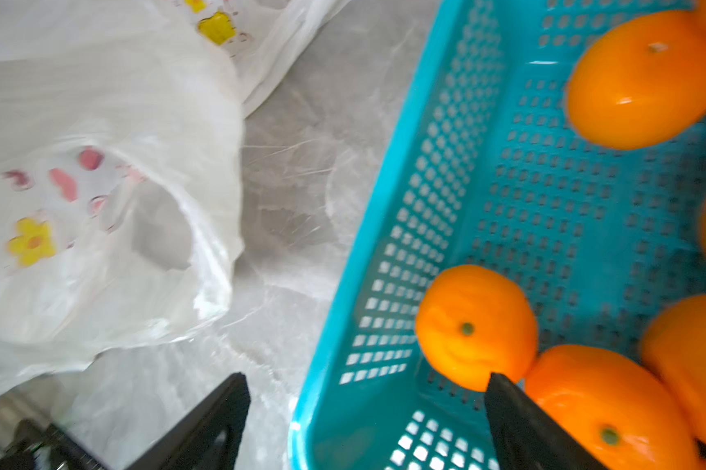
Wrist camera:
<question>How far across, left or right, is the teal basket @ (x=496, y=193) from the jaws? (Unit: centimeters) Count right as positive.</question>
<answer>10.5</answer>
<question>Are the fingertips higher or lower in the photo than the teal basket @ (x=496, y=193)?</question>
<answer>lower</answer>
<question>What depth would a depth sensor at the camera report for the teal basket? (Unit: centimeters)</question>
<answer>22.6</answer>
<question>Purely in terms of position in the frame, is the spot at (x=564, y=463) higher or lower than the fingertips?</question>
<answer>lower</answer>
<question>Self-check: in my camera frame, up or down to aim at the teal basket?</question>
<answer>up</answer>
